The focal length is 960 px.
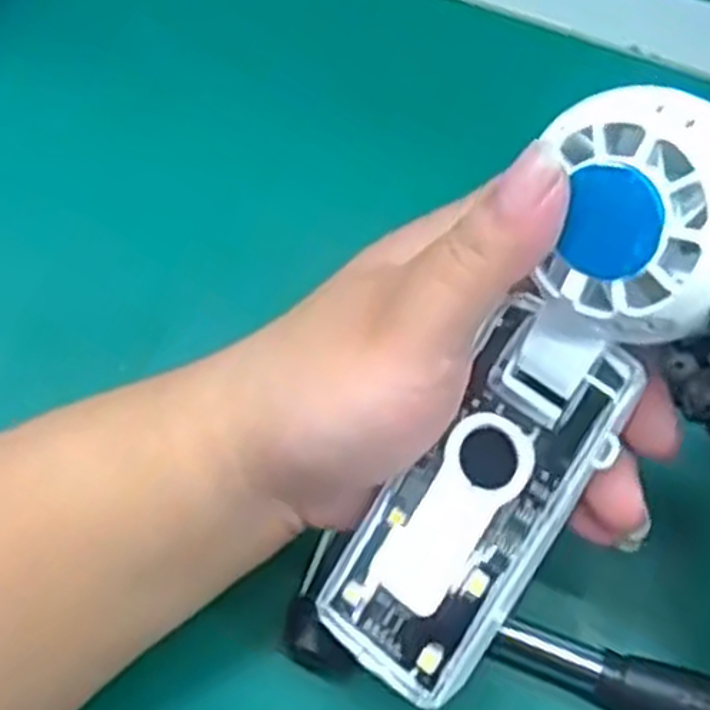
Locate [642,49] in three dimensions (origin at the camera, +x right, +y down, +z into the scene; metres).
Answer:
(0.128, -0.136, 0.406)

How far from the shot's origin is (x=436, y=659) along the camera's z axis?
0.27 meters

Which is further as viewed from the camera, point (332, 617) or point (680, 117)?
point (332, 617)

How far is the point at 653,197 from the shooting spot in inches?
8.49

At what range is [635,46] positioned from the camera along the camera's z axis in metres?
0.41

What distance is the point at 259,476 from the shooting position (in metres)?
0.26

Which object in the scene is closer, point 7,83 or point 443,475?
point 443,475

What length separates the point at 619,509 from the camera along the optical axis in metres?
0.26

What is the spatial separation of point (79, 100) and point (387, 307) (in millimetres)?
324

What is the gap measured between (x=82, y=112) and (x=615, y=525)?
0.36 metres

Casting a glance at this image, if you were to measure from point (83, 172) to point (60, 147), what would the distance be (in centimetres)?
1.8

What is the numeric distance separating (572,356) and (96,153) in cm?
34.7

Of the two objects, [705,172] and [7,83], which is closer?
[705,172]

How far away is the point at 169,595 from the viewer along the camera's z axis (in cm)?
29.4

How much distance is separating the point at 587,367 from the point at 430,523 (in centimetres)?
6.0

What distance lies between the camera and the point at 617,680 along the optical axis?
30.6cm

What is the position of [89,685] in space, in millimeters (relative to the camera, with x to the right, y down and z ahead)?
(-80, 99, 308)

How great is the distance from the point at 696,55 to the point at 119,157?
0.30 meters

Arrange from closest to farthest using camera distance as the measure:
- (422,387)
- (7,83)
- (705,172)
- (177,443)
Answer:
(705,172) → (422,387) → (177,443) → (7,83)

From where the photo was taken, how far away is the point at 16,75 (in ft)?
1.55

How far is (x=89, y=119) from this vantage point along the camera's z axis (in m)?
0.50

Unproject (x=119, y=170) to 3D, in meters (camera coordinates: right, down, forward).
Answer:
(-0.129, -0.102, 0.524)

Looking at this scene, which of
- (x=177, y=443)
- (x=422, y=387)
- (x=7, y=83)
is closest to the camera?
(x=422, y=387)
